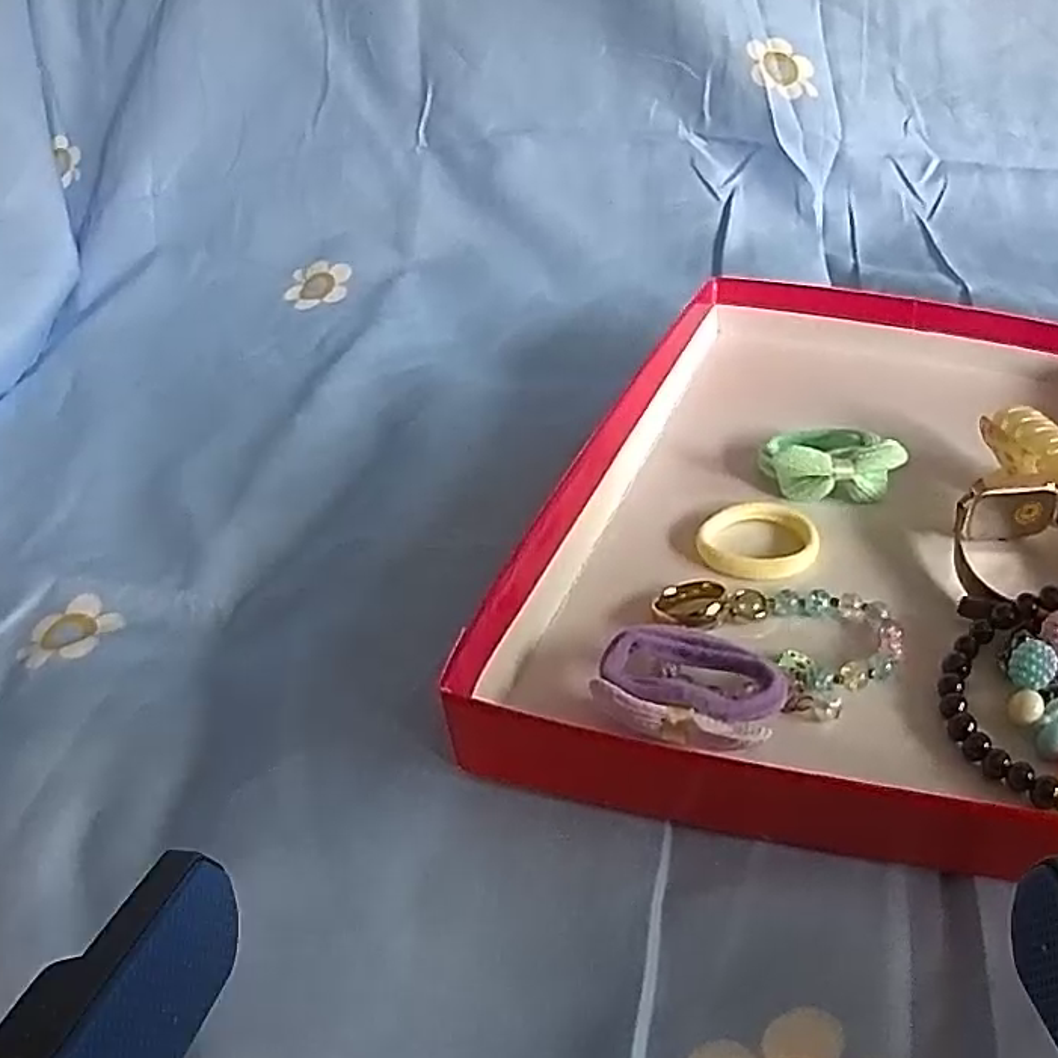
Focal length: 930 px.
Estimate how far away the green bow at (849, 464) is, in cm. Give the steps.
True span ≈ 4.9 cm
Opposite edges: (758, 463), (900, 466)
Span in the image = √((900 - 758)² + (466 - 463)²) = 142 px
Distance from the camera = focal length · true span / span in the image = 930 · 4.9 / 142 = 32.1 cm
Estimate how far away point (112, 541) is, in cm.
37.4
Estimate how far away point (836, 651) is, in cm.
25.8
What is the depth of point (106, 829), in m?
0.248
